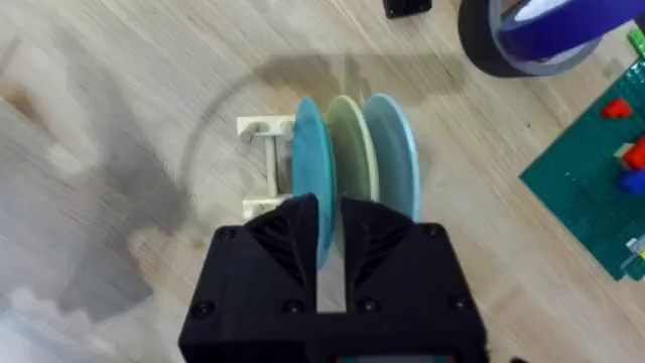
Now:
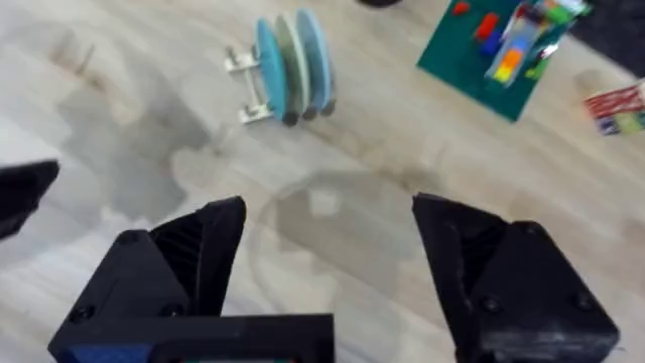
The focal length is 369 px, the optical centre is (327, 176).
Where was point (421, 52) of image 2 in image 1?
[532, 159]
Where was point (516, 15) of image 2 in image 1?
out of view
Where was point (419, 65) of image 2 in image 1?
[521, 178]
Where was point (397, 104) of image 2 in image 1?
[474, 225]
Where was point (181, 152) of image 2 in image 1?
[145, 234]
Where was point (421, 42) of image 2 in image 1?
[539, 143]
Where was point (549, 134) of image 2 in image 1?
out of view
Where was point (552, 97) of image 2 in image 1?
out of view
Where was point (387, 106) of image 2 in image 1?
[459, 225]
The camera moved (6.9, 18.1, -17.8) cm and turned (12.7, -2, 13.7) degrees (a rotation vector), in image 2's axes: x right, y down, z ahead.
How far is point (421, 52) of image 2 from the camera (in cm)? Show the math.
Match in image 1: (532, 159)
Lens distortion: small
With the camera's turn undone = (532, 159) rotated by (-12.7, 2, -13.7) degrees = (549, 190)
Shift in y = 190 − 52 = 138 px
Pixels from centre = 190 − 176 = 14 px
Depth = (focal length × move down − pixels from centre × move ahead) ÷ shift = (369 × 18.1 − 14 × (-17.8)) ÷ 138 = (6678.9 − (-249.2)) ÷ 138 = 6928.1 ÷ 138 = 50.2 cm
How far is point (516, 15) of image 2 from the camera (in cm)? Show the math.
Match in image 1: out of view, so can't triangulate
Depth ≈ 46.3 cm
